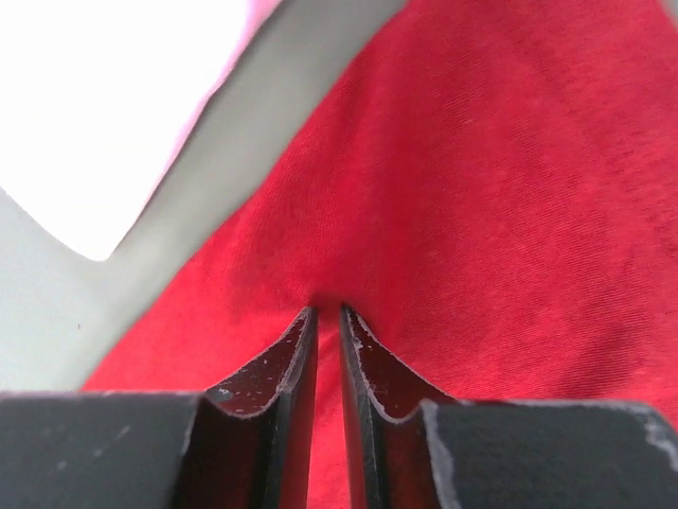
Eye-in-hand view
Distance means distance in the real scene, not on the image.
### What's the as-the-crow-flies distance from the point at [497, 164] to the point at [358, 312]?
0.067 m

### Could you estimate how far the point at [349, 40] is from the camera?
0.118 m

### Compute the norm of the vector from the point at [354, 55] to the point at [243, 157].
0.051 m

### What distance separates the point at [497, 164] from the camera?
0.120 m

